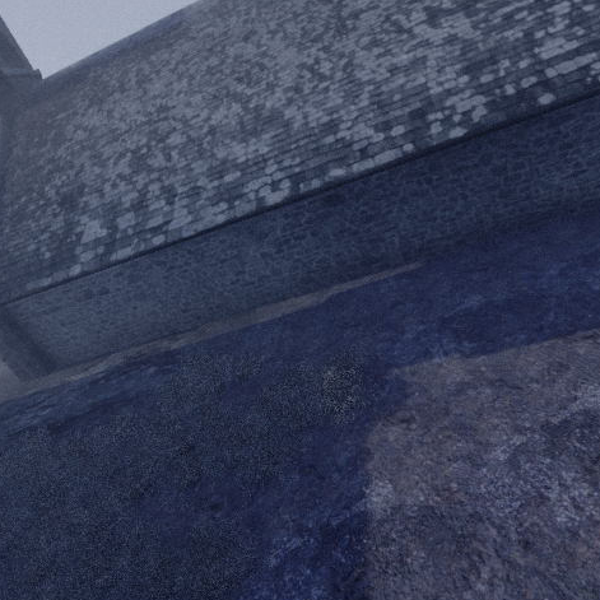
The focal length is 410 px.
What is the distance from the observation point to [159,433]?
8.45 metres

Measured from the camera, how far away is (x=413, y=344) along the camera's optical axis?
26.6 ft

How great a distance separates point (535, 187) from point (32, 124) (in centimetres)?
1759

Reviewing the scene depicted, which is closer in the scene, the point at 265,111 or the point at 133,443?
the point at 133,443

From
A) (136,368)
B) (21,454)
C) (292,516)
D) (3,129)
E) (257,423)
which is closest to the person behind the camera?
(292,516)

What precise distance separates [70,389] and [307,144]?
10178mm

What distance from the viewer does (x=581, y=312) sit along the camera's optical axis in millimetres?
6888

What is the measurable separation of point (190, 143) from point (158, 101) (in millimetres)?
2469

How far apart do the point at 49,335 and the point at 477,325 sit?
13720mm

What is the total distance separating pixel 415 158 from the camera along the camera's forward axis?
9589 millimetres

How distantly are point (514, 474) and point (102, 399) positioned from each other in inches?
410

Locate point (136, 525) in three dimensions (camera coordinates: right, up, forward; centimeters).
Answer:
(-248, -347, 672)

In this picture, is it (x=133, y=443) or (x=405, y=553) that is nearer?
(x=405, y=553)

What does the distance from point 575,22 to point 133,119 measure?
1303 cm

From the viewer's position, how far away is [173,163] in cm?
1260

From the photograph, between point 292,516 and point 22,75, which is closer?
point 292,516

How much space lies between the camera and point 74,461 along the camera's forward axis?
8953 mm

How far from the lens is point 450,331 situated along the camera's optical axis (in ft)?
26.1

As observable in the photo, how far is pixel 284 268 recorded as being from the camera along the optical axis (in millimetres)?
11877

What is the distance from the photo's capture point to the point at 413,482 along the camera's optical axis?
5613mm

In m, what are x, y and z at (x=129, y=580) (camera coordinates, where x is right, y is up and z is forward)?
(-2.28, -3.79, 5.93)

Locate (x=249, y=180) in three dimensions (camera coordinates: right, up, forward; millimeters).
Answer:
(-1360, 3342, 11313)

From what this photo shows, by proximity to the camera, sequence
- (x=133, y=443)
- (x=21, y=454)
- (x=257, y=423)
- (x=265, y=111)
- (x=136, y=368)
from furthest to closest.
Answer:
(x=136, y=368) → (x=265, y=111) → (x=21, y=454) → (x=133, y=443) → (x=257, y=423)
